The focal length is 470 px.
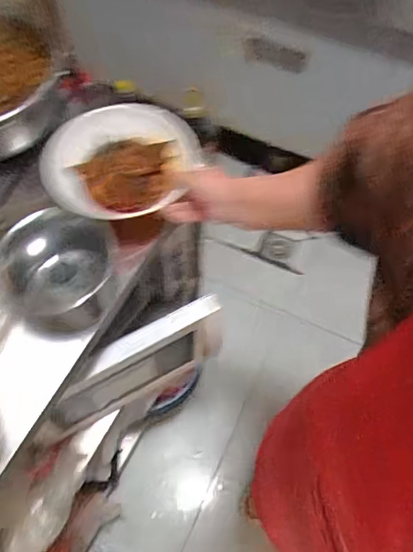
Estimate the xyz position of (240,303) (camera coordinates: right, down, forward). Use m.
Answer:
(0.103, 0.082, 1.413)

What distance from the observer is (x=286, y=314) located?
56.59 inches

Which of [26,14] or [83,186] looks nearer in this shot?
[83,186]

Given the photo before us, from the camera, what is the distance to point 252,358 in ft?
4.399

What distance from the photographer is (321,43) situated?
115.0cm

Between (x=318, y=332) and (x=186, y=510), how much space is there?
2.027ft

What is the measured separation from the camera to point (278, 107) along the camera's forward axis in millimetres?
1403

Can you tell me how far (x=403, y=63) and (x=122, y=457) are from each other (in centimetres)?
125.9

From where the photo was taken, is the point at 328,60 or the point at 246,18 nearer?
the point at 246,18

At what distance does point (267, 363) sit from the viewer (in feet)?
4.423

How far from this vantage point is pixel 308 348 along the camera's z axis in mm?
1360

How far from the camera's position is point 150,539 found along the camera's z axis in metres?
1.209

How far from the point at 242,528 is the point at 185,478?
0.195 meters

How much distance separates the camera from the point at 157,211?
0.587m

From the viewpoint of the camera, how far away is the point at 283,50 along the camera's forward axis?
1179 millimetres

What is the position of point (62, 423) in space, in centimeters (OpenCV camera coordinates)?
(-24.2, 24.7, 79.3)

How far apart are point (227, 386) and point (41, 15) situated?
4.004ft

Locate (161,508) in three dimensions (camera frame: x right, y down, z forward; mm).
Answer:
(-119, 616, 1255)

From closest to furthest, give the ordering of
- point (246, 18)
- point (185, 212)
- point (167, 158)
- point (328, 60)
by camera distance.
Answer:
1. point (185, 212)
2. point (167, 158)
3. point (246, 18)
4. point (328, 60)

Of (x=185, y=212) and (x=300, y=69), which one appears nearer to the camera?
(x=185, y=212)

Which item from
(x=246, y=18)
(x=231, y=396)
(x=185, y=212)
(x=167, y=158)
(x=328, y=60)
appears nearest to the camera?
(x=185, y=212)

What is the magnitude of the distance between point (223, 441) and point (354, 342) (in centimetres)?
47.6

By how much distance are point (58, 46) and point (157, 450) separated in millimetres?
1233
